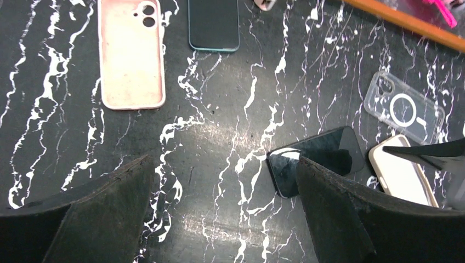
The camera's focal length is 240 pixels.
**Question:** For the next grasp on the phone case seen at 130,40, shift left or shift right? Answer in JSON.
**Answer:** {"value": "left"}

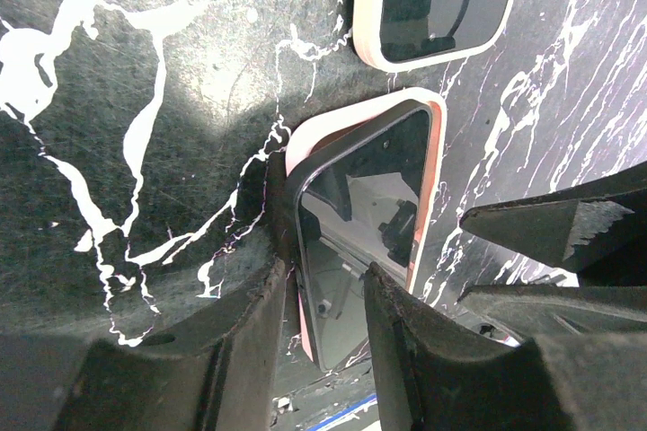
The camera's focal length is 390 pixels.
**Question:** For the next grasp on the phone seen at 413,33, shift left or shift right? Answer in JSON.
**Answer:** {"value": "right"}

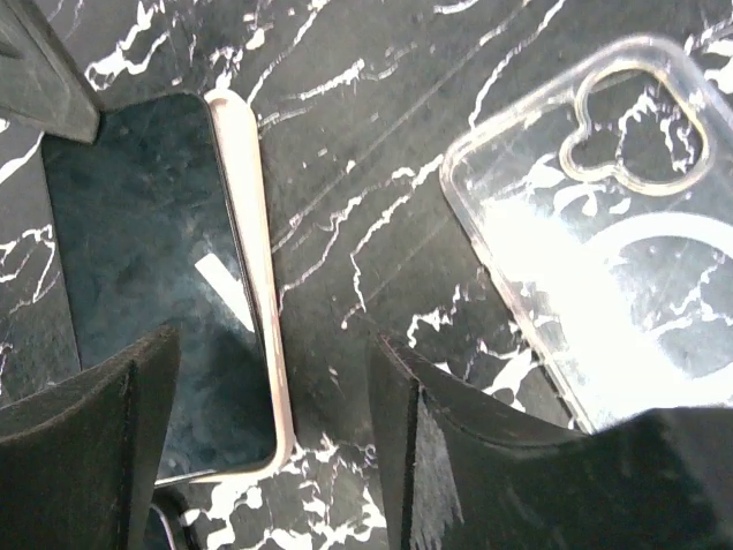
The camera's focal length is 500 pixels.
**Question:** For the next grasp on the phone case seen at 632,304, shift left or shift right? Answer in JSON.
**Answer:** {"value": "right"}

